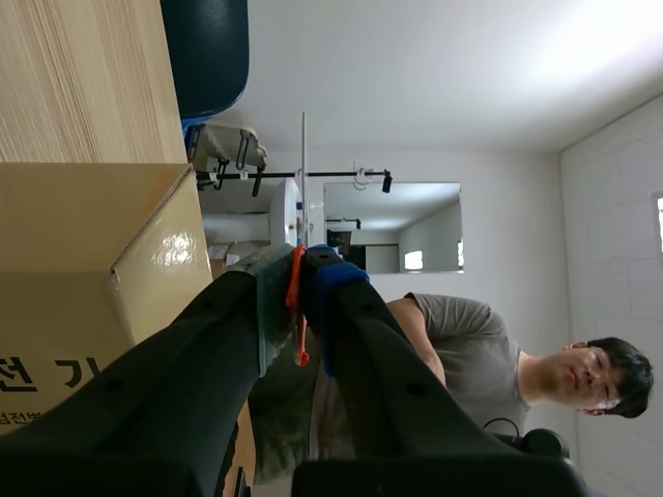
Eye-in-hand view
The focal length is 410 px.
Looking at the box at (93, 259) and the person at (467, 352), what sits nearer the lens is the box.
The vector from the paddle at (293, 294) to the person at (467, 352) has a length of 1.0 m.
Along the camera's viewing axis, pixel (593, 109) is 2.0 m out.
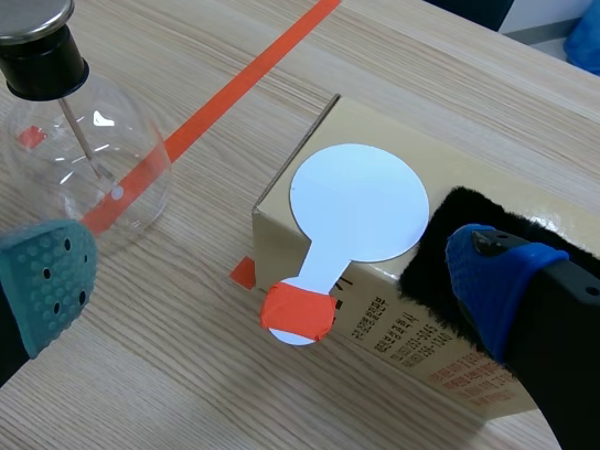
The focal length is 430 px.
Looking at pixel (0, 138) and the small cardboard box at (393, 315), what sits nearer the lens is the small cardboard box at (393, 315).
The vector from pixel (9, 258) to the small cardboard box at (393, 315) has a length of 0.2 m.
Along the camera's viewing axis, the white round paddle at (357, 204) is 0.2 m out.
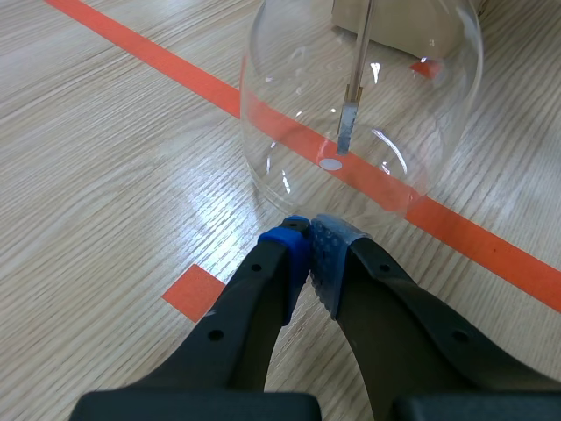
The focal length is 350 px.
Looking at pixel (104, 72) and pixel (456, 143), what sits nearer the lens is pixel (456, 143).
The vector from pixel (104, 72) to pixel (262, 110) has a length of 0.1 m.
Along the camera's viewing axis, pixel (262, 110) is 0.2 m out.
